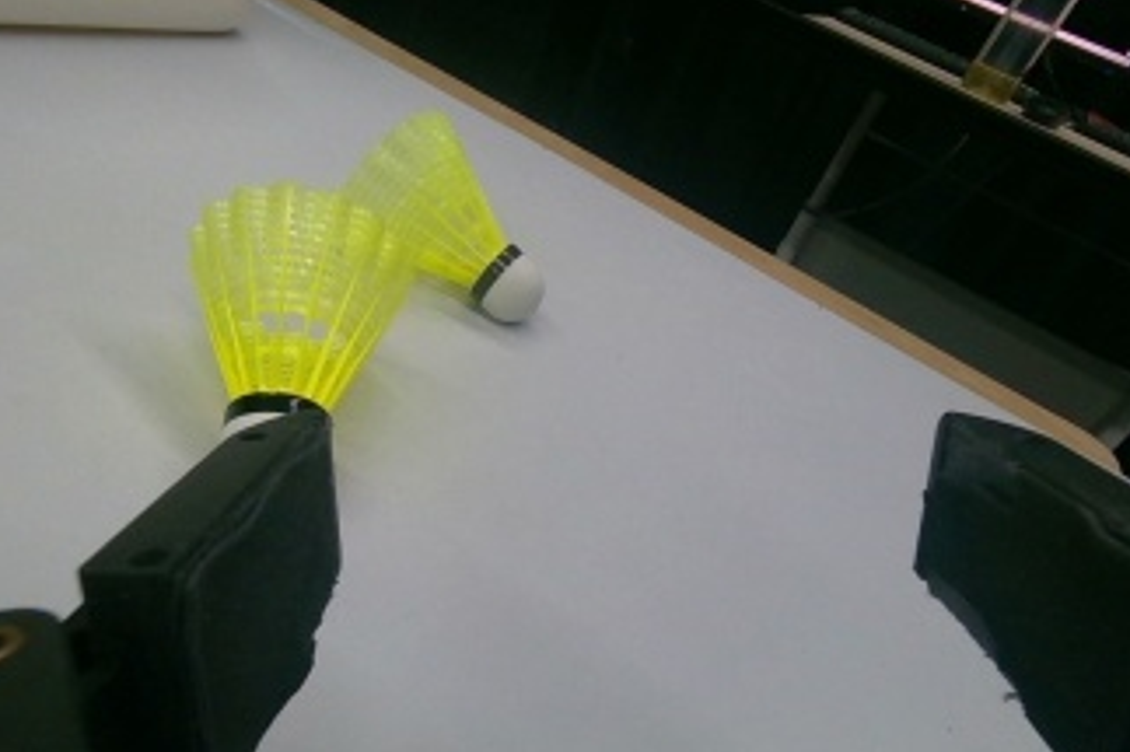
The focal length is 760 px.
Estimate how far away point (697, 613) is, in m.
0.218
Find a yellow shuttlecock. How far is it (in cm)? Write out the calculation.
Position in the image: (418, 183)
Edges: (381, 139), (542, 300)
Apparent span = √((542 - 381)² + (300 - 139)²) = 228 px
Physical span ≈ 8.3 cm
Distance from the camera = focal length × physical span / apparent span = 760 × 8.3 / 228 = 27.7 cm
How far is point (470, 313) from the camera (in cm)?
30.3
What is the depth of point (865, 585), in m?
0.253
